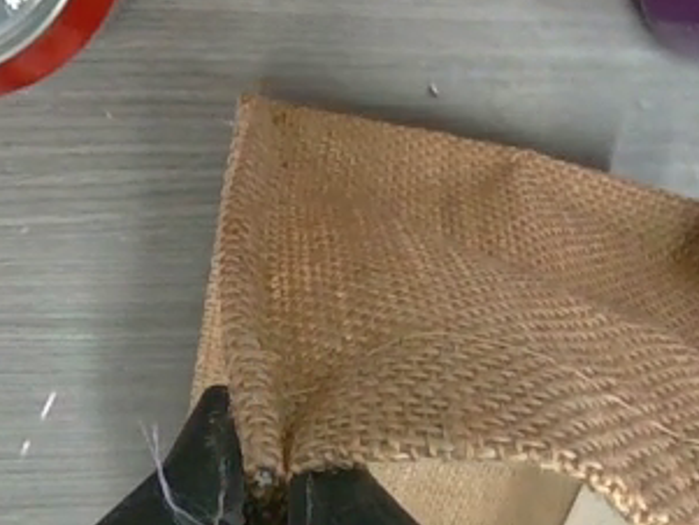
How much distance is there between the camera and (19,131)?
0.257 m

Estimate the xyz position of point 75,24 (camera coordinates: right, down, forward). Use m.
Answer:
(-0.046, -0.040, 0.152)

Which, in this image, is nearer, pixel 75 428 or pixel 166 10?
pixel 166 10

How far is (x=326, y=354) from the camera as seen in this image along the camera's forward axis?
131 millimetres

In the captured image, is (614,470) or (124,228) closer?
(614,470)

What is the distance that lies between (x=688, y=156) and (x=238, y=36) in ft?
0.483

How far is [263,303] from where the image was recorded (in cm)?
14.4

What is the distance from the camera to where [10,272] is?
26.8 cm

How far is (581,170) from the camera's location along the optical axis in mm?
245

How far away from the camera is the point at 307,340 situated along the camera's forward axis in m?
0.135

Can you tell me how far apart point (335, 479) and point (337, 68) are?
0.604 feet

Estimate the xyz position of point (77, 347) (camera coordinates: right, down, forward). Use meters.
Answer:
(-0.085, 0.027, 0.279)

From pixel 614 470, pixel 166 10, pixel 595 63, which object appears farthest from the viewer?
pixel 595 63

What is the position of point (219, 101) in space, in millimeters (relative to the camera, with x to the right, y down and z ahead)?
(-38, -47, 266)

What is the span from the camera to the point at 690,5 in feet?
0.813

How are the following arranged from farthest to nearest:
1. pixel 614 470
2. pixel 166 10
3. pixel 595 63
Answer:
pixel 595 63 > pixel 166 10 > pixel 614 470

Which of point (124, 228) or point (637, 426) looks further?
point (124, 228)

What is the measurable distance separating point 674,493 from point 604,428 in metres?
0.012

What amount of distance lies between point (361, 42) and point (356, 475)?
184 millimetres

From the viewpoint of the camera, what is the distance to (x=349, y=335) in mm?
135

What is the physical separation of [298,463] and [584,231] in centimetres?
14.1

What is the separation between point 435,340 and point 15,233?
0.174 meters

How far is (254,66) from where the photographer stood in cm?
26.5
